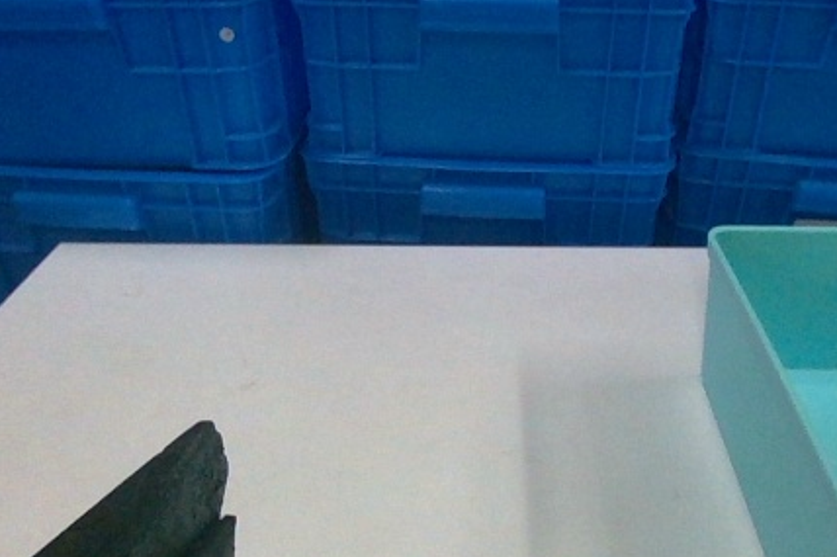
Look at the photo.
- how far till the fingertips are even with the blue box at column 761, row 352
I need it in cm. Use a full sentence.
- Looking down the gripper's axis, the fingertips are behind the blue box at column 761, row 352 by 21.2cm.
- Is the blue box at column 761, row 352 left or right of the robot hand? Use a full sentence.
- Relative to the gripper, the blue box at column 761, row 352 is on the right.
